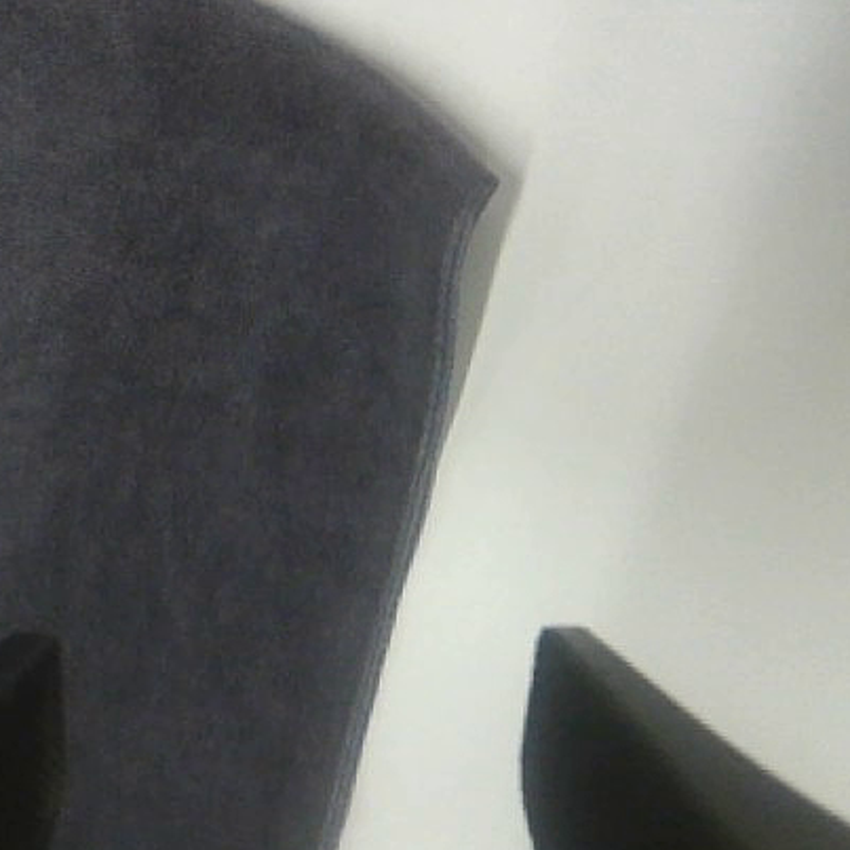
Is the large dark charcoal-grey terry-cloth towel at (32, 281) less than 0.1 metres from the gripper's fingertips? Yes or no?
No
